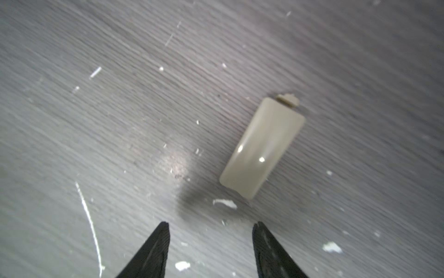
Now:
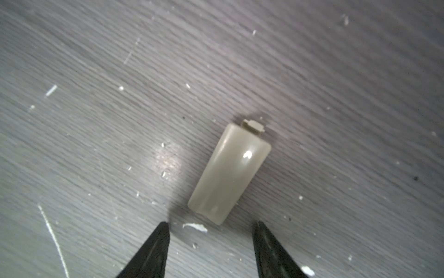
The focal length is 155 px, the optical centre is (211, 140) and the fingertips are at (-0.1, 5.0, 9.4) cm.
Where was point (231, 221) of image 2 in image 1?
[261, 197]
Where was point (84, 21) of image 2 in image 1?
[130, 7]
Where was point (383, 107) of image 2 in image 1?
[411, 82]
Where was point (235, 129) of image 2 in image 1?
[271, 103]
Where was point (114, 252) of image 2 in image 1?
[145, 229]
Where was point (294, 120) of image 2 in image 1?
[324, 97]
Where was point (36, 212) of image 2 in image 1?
[73, 189]
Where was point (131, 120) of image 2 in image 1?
[169, 99]
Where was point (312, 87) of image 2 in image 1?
[342, 64]
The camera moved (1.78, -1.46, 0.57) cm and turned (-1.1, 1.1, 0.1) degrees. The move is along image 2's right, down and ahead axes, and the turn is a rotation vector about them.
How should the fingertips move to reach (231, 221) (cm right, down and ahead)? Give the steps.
Same point in image 1: (261, 197)
Lens distortion: small
Corrected for the turn = (261, 197) rotated by (1.1, -1.1, -0.1) degrees = (258, 193)
Parallax in y = 193 - 221 = -28 px
Pixels from centre = 193 - 140 = 53 px
Depth = (focal length * move down - pixels from centre * move ahead) / parallax = (155 * (-1.46) - 53 * 0.57) / (-28) = (-226.3 - 30.21) / (-28) = -256.51 / (-28) = 9.2 cm
Right of the camera ~ 1.2 cm
Down from the camera ~ 4.4 cm
Offset = (right, down, depth) - fingertips = (1.2, 4.4, 9.2) - (-0.1, 5.0, 9.4) = (1.3, -0.6, -0.2) cm
Would closing now pinch that exact spot? yes
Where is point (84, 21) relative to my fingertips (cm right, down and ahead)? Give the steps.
Same point in image 1: (130, 7)
Lens distortion: small
Corrected for the turn = (130, 7) rotated by (1.1, -1.1, -0.1) degrees = (125, 0)
Parallax in x = 125 - 84 = 41 px
Pixels from centre = 125 - 211 = -86 px
Depth = (focal length * move right - pixels from centre * move ahead) / parallax = (155 * 1.78 - (-86) * 0.57) / 41 = (275.9 - (-49.02)) / 41 = 324.92 / 41 = 7.9 cm
Right of the camera ~ -6.5 cm
Down from the camera ~ -5.7 cm
Offset = (right, down, depth) - fingertips = (-6.5, -5.7, 7.9) - (-0.1, 5.0, 9.4) = (-6.4, -10.7, -1.5) cm
Would closing now pinch that exact spot? no
